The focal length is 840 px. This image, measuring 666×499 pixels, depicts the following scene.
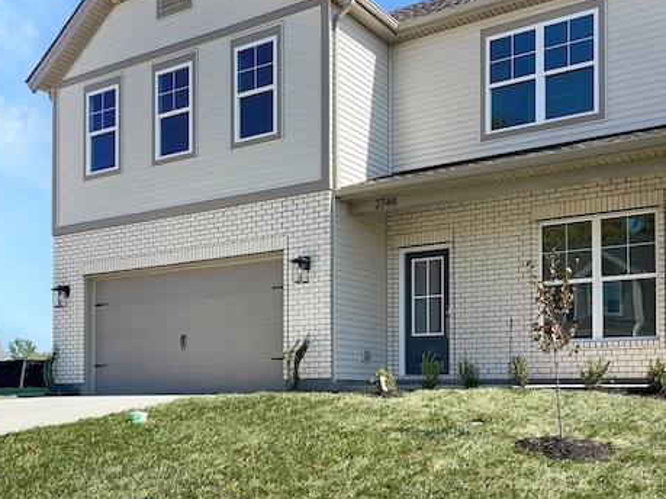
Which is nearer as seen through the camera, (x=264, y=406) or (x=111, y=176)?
(x=264, y=406)

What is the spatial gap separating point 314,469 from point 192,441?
1591mm

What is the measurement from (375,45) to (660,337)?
245 inches

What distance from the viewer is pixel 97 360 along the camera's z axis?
14882 mm

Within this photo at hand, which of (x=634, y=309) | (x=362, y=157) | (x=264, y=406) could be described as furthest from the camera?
(x=362, y=157)

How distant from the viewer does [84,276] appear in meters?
14.9

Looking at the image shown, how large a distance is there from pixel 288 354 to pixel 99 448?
4.60m

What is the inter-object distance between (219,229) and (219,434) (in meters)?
5.62

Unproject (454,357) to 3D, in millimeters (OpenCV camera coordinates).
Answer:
(1765, 1561, 12209)

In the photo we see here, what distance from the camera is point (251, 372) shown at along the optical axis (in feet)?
42.3

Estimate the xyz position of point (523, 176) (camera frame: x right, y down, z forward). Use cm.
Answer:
(249, -96, 1094)

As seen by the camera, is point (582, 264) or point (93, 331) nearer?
point (582, 264)

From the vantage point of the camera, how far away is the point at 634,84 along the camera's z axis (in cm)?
1124

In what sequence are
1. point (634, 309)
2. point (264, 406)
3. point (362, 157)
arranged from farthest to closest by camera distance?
point (362, 157) → point (634, 309) → point (264, 406)

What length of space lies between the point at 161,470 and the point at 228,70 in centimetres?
781

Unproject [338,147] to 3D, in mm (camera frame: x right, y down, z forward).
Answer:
(85, -1496, 12236)

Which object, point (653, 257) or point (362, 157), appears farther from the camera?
point (362, 157)

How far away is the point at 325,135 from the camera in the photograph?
12.1 meters

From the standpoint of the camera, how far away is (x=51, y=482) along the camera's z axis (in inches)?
273

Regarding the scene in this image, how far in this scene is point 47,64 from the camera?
15.5m

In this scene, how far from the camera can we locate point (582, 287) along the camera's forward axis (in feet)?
36.8

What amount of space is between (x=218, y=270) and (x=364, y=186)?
3082 mm

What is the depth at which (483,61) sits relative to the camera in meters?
12.5
